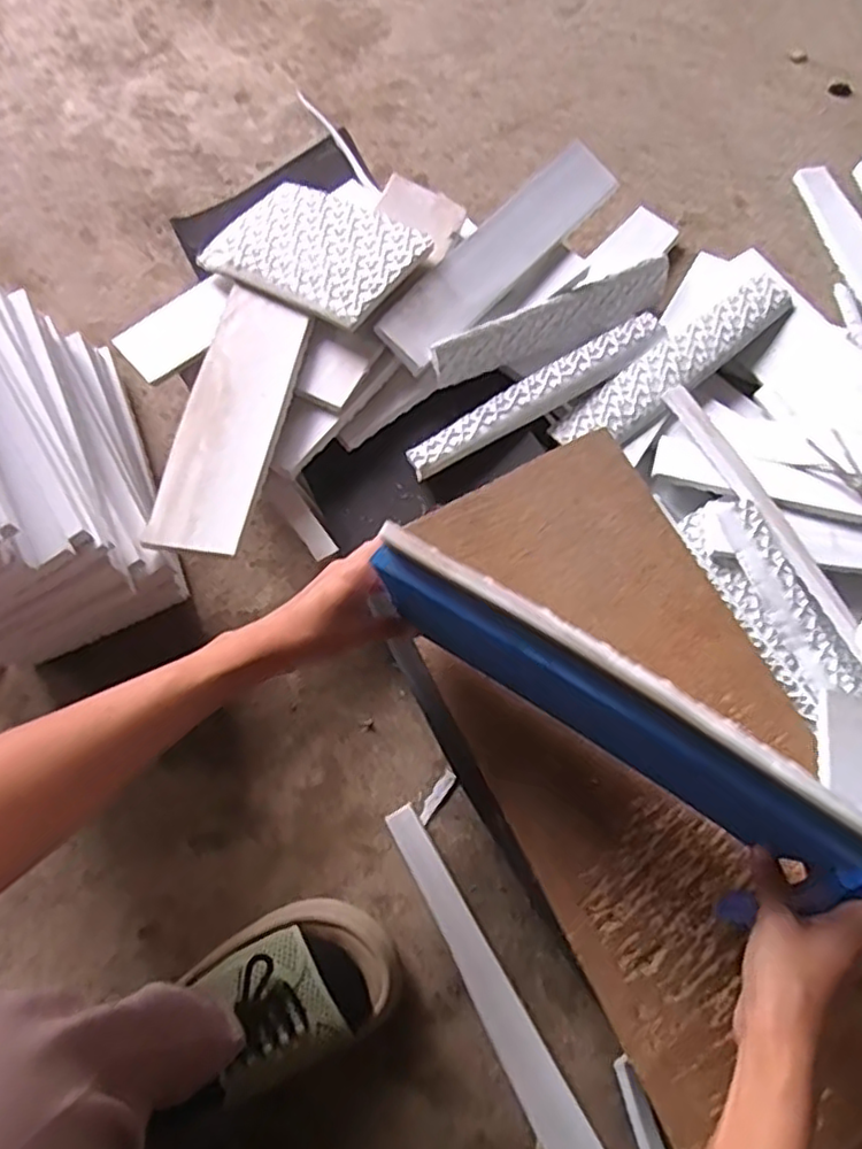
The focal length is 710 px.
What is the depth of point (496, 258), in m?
0.616
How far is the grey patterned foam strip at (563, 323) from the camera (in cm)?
65.7
